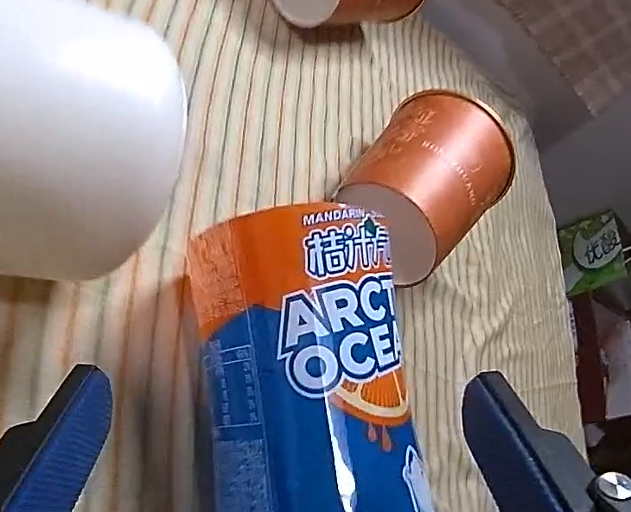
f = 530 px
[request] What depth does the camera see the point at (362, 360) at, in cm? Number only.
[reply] 14.1
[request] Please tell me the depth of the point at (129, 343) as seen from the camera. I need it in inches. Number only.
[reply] 6.3
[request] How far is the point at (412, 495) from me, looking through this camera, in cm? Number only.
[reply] 13.4
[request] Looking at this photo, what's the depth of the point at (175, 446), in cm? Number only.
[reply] 15.9
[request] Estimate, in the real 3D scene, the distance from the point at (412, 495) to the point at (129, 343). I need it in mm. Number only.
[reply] 97
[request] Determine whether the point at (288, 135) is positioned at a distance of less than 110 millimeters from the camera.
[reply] No
